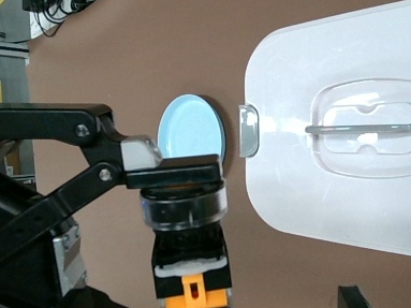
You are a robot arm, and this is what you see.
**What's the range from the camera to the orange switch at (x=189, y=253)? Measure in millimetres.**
Around 164 mm.

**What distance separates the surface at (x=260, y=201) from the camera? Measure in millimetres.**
Around 496 mm.

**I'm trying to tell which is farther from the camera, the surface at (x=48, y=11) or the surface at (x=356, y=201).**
The surface at (x=48, y=11).

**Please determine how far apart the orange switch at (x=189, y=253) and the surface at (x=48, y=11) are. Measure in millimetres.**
Around 1207 mm.

